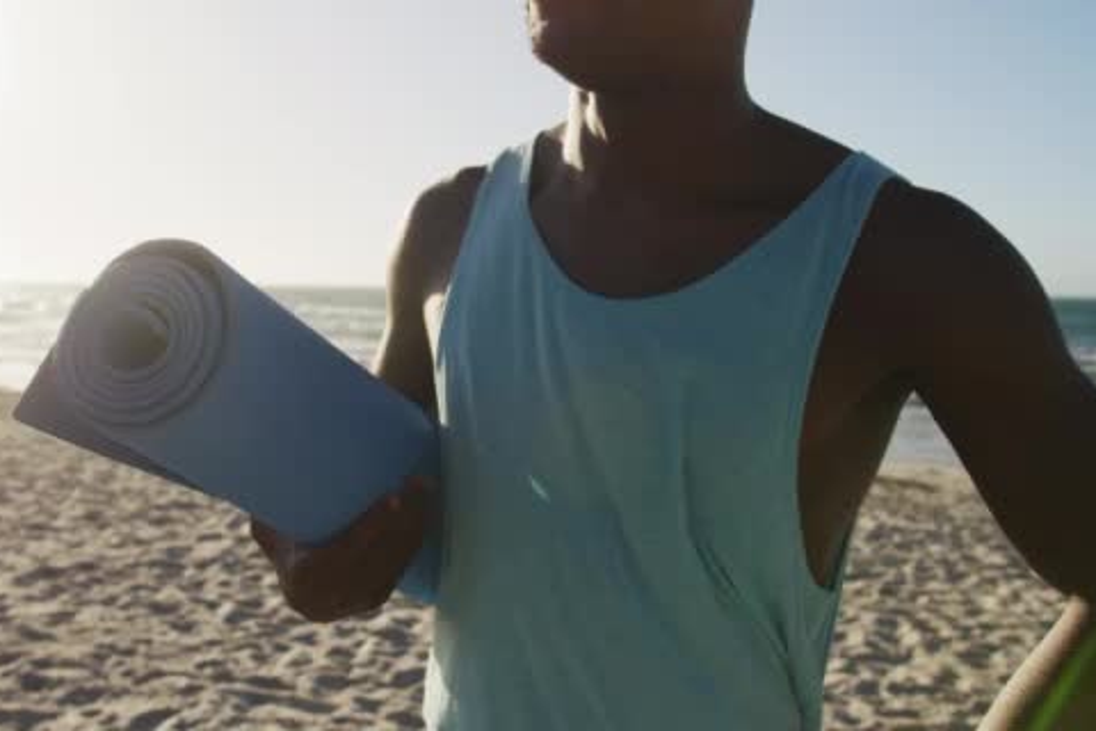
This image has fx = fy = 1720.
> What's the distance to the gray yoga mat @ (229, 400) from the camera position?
135.0 cm.
